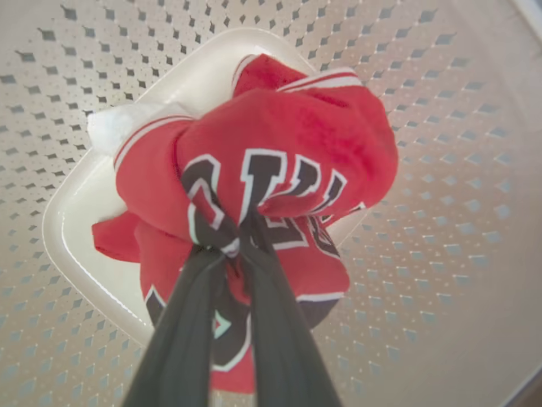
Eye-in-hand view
> how far is point column 100, row 200 from point column 89, row 219 in real life
Give it in metres.
0.018 m.
> Guess how far point column 89, row 219 is from the lens. Give it in metres.
0.214 m.
> Based on this photo, what's the distance between point column 373, row 276 and point column 423, row 259 (metres)?
0.034 m.
> Please compare point column 100, row 200 and point column 458, row 187 and say which is nearer to the camera.
Point column 458, row 187.
> Tell me: point column 423, row 259 or point column 527, row 345, which is nearer the camera?
Point column 527, row 345.
> So how far away from us is point column 401, row 294 in this picture (metres)?
0.174 m.
> Distance of point column 527, row 345 relative to point column 458, row 187 (metres)?
0.089 m.
> Distance of point column 373, row 276 from camera < 0.1 m?
No.
